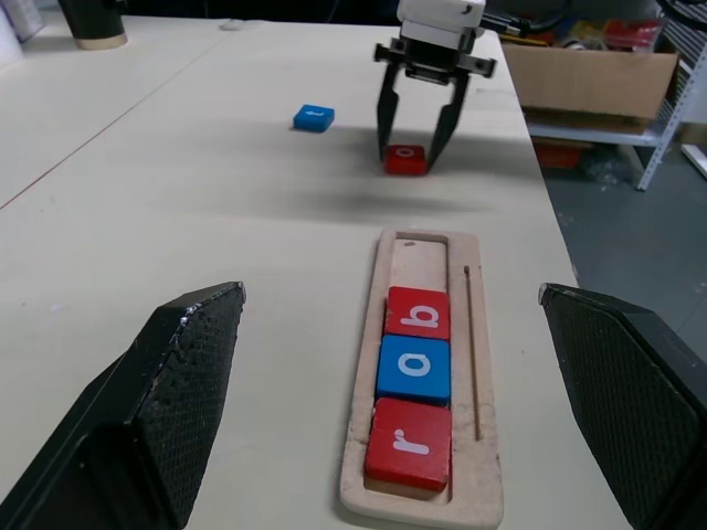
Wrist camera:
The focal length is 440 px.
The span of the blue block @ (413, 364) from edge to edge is 31 mm.
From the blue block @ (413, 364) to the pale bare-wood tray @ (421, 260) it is 85 mm.
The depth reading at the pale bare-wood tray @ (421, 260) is 266 mm.
